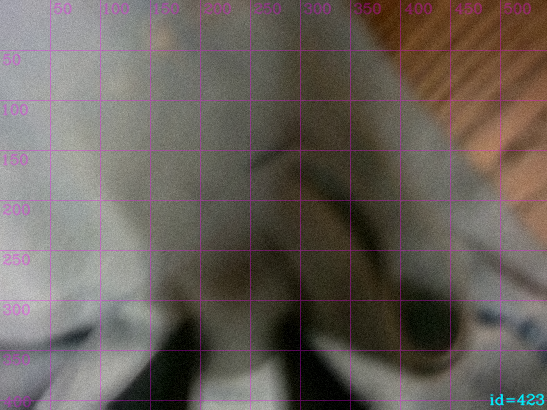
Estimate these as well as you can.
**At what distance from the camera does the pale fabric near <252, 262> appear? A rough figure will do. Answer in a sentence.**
Seen from the camera, the pale fabric near <252, 262> lies at a depth of 9 centimeters.

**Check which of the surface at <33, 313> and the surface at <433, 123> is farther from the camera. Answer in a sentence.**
From the camera's viewpoint, the farther of the surface at <33, 313> and the surface at <433, 123> is the surface at <33, 313>.

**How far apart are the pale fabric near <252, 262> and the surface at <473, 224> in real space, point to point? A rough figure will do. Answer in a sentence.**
The real-world distance between the pale fabric near <252, 262> and the surface at <473, 224> is approximately 5 centimeters.

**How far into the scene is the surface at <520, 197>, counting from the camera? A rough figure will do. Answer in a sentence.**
The camera sees the surface at <520, 197> at a depth of 8 centimeters.

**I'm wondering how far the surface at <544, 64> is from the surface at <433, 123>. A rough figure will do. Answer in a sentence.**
Taking depth into account, the surface at <433, 123> and the surface at <544, 64> are 2 centimeters apart.

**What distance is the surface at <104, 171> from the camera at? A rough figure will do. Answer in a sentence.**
Relative to the camera, the surface at <104, 171> sits at a depth of 8 centimeters.

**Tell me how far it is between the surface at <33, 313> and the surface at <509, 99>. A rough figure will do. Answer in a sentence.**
The estimated distance from the surface at <509, 99> to the surface at <33, 313> is 13 centimeters.

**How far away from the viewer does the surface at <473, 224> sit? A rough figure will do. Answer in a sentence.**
In this image, the depth of the surface at <473, 224> is roughly 8 centimeters.

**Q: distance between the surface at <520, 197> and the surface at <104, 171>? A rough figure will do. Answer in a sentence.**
The 3D distance between the surface at <520, 197> and the surface at <104, 171> comes to 9 centimeters.

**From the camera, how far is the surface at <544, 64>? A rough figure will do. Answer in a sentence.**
Relative to the camera, the surface at <544, 64> sits at a depth of 7 centimeters.

